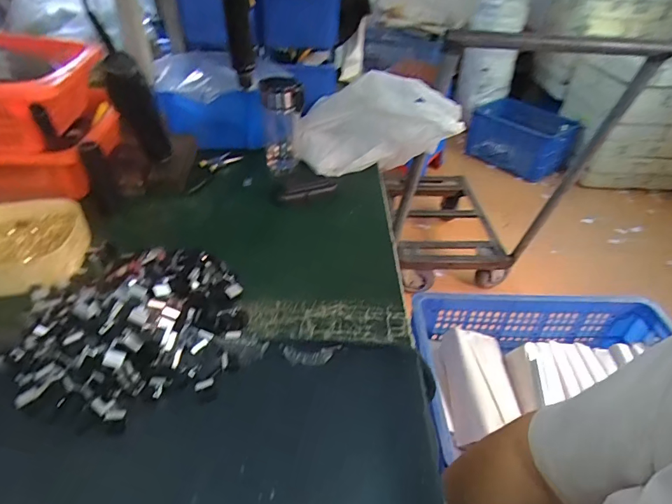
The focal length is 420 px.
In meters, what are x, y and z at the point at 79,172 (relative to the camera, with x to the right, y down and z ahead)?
(-0.385, -0.120, 0.632)

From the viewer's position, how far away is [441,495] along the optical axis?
34.4 centimetres

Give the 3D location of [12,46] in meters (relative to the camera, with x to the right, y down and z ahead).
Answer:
(-0.554, -0.351, 0.719)

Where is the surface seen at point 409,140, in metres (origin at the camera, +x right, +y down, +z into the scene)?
(0.130, -0.196, 0.742)

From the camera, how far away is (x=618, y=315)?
2.835ft

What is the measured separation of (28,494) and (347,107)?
678 mm

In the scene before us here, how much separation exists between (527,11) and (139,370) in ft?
9.086

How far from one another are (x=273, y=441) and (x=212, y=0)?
0.770 metres

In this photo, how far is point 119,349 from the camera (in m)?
0.406

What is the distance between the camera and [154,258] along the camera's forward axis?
53.8 cm

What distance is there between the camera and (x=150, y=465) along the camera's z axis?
1.148ft

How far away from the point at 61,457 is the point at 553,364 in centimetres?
74.4

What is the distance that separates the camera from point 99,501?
12.85 inches

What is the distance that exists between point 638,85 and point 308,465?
42.38 inches

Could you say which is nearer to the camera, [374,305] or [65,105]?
[374,305]

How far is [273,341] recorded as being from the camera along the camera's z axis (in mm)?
464

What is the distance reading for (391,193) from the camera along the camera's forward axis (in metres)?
1.836

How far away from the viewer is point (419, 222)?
6.326ft

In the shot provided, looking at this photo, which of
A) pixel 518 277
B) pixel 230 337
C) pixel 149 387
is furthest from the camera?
pixel 518 277

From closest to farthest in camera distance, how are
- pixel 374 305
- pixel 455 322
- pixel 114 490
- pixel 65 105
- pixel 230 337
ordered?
pixel 114 490, pixel 230 337, pixel 374 305, pixel 65 105, pixel 455 322

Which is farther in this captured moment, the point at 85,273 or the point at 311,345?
the point at 85,273

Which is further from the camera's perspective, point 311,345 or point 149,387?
point 311,345

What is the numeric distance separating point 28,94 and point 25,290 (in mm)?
247
